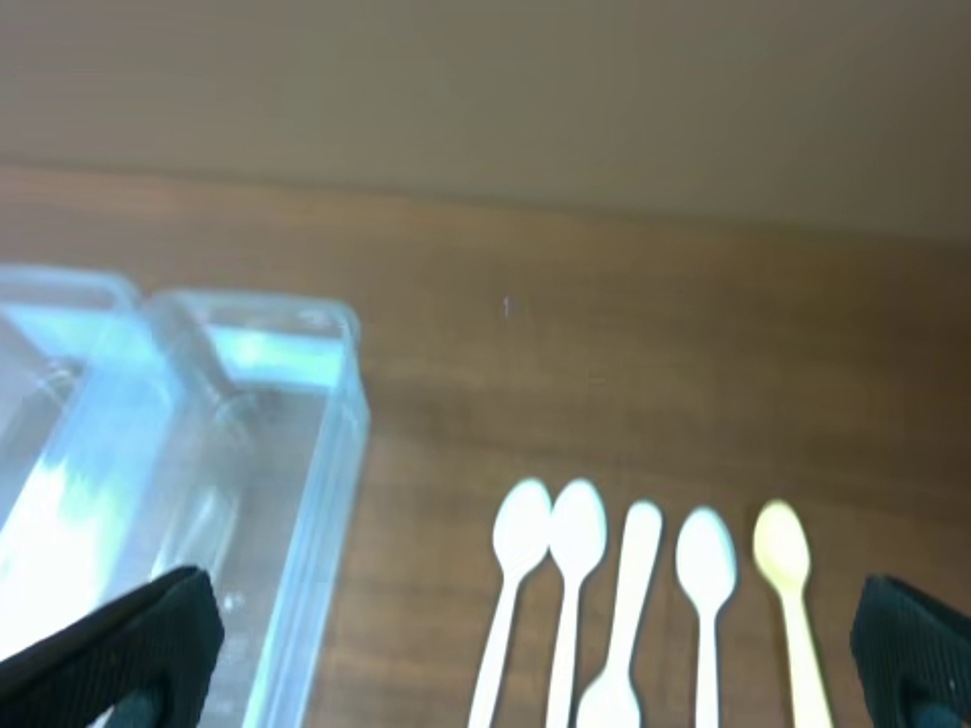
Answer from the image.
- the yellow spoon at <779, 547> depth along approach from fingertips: 256 millimetres.
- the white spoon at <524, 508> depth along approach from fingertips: 279 millimetres.
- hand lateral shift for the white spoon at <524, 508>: Left 8 millimetres.
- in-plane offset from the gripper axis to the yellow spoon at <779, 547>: Right 153 millimetres and down 206 millimetres.
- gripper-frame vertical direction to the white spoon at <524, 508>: Down.
